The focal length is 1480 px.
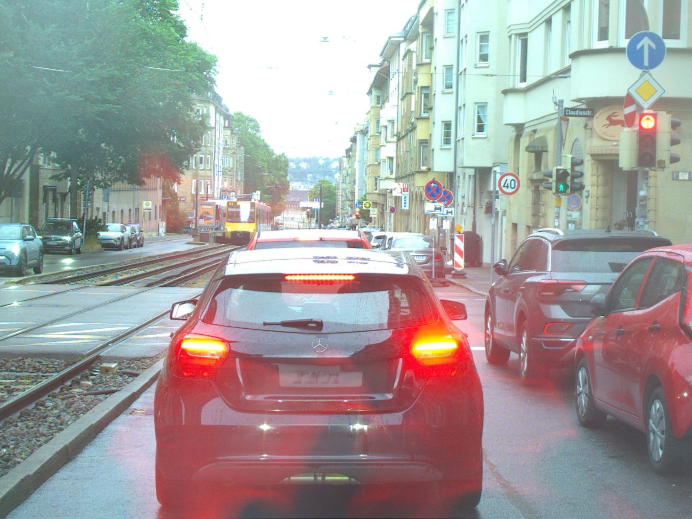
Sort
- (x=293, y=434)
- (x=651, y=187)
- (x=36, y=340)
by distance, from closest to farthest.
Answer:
1. (x=293, y=434)
2. (x=36, y=340)
3. (x=651, y=187)

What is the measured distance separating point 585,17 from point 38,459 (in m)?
32.1

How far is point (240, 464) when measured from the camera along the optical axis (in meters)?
7.55

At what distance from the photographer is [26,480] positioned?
28.3 ft

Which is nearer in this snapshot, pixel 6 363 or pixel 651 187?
pixel 6 363

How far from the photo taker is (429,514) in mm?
7643

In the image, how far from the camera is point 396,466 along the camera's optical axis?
24.7 feet

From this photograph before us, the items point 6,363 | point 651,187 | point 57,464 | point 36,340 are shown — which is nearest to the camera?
point 57,464

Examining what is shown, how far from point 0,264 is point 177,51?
32682 mm

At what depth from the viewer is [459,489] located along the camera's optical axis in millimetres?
7550

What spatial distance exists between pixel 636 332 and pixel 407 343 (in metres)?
3.15

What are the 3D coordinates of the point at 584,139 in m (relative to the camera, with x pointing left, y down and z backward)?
(-6.22, -3.09, -38.62)

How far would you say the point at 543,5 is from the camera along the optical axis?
47.6 meters

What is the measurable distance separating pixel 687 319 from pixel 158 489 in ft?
11.7

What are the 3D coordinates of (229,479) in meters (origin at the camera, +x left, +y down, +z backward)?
(0.60, 1.12, -7.56)

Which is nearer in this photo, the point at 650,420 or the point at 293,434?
the point at 293,434

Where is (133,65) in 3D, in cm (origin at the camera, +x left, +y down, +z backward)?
(855, -776, -5972)

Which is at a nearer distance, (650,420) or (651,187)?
(650,420)

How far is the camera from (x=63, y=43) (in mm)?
56739

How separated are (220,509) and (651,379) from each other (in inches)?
130

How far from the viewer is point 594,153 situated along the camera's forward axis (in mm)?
36824

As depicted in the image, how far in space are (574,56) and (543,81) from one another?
6.28 meters

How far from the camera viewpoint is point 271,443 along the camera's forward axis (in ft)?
24.7
